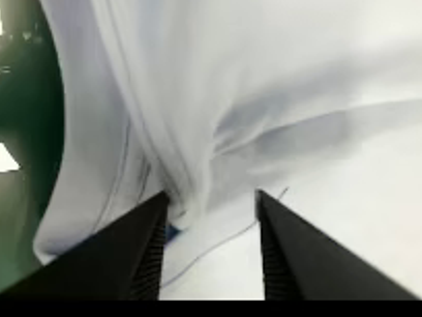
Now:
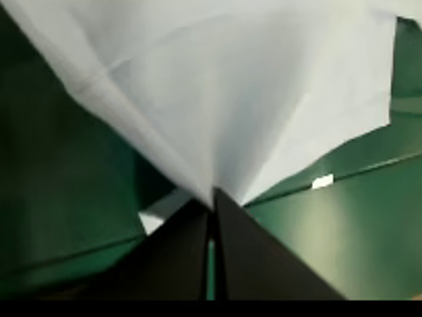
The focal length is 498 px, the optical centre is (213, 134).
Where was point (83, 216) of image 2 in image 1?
out of view
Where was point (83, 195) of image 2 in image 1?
out of view
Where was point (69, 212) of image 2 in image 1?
out of view
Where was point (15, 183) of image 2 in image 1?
out of view
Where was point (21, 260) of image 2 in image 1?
out of view
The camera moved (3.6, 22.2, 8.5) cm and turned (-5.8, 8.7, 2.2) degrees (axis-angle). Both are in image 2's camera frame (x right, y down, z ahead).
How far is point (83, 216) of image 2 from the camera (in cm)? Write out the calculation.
Match in image 1: out of view, so can't triangulate
Estimated depth ~ 27.8 cm
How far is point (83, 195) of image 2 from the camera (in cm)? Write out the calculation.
Match in image 1: out of view, so can't triangulate
Estimated depth ~ 27.4 cm
